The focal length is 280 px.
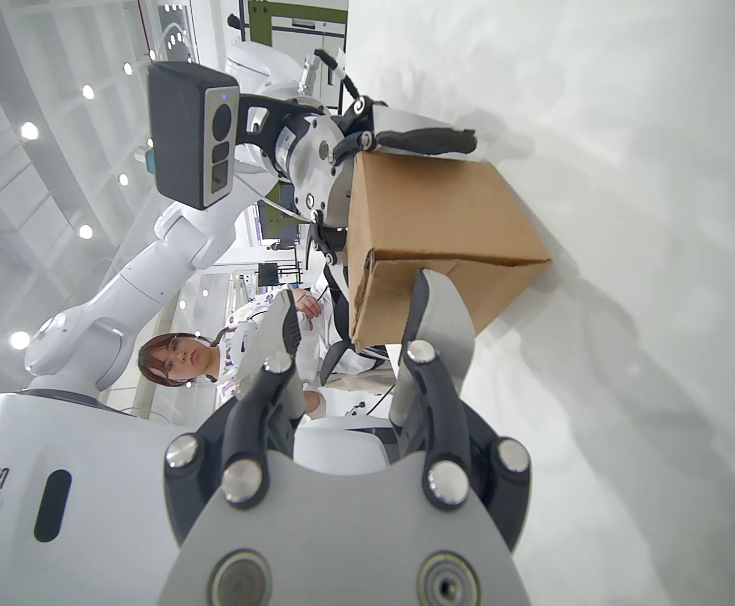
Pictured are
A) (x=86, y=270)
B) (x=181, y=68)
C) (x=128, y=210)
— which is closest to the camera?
(x=181, y=68)

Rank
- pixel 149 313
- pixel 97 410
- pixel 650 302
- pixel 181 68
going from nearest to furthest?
1. pixel 650 302
2. pixel 181 68
3. pixel 97 410
4. pixel 149 313

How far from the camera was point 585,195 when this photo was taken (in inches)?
4.37

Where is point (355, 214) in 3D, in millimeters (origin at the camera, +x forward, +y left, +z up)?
(154, 5, 40)

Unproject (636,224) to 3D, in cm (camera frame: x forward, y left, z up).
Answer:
(9.3, -10.0, 2.2)

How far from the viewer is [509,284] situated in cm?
13.3

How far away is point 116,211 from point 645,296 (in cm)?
610.8

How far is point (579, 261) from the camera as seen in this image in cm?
11.6

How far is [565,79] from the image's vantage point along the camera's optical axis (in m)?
0.111

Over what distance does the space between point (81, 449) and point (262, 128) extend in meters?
0.413

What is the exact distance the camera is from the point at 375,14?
298 mm

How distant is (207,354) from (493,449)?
100.2cm

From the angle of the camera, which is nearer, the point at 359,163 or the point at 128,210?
the point at 359,163

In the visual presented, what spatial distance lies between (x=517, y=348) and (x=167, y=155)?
0.711ft

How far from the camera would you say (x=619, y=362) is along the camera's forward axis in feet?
0.336

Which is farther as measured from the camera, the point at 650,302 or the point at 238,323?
the point at 238,323

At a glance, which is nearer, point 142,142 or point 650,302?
point 650,302

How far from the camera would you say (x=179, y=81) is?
0.366 feet

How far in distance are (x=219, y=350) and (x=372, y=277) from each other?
3.173 feet

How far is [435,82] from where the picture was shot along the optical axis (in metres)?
0.207

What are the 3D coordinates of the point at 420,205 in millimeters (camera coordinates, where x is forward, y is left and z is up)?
(129, -27, 39)

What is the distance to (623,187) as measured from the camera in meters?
0.096

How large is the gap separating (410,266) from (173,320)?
5726 mm
